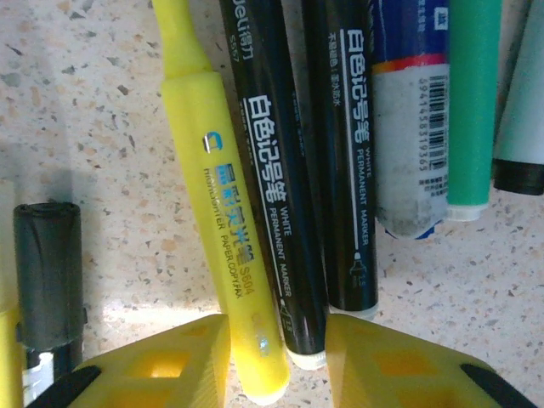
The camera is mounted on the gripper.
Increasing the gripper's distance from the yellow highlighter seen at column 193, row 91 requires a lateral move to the right.
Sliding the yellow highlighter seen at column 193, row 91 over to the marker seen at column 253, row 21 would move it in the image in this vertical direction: up.
